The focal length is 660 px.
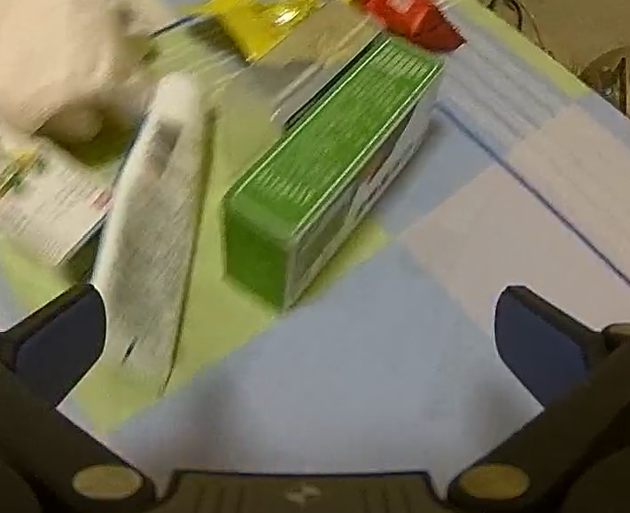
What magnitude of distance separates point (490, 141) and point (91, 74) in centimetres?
19.8

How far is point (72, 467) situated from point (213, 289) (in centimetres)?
20.6

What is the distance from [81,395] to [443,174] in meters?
0.19

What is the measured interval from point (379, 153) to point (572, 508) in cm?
20.7

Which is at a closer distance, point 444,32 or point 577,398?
point 577,398

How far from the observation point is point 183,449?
0.775 ft

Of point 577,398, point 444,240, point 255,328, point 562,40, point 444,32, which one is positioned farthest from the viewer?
point 562,40

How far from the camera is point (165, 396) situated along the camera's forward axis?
24.6cm

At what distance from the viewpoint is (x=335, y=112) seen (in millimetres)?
251

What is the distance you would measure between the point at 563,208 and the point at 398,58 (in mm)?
114

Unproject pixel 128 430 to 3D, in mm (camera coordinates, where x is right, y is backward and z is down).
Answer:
(-69, -237, 67)

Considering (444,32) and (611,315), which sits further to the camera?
(444,32)

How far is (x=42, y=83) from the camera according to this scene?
248 mm

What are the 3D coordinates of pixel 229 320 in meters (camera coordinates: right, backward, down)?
(-0.034, -0.266, 0.026)

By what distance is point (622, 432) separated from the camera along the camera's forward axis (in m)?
0.08

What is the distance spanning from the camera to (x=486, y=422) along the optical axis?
0.25m

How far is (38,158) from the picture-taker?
0.854 feet

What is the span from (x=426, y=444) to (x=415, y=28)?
0.692 feet

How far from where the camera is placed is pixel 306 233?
0.749 ft

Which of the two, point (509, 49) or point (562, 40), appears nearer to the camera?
point (509, 49)

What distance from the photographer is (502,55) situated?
365mm

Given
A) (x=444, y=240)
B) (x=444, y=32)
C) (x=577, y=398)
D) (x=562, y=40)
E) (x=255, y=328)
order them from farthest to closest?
1. (x=562, y=40)
2. (x=444, y=32)
3. (x=444, y=240)
4. (x=255, y=328)
5. (x=577, y=398)

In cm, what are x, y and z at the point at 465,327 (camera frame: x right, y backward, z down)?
(6.3, -27.4, 3.1)
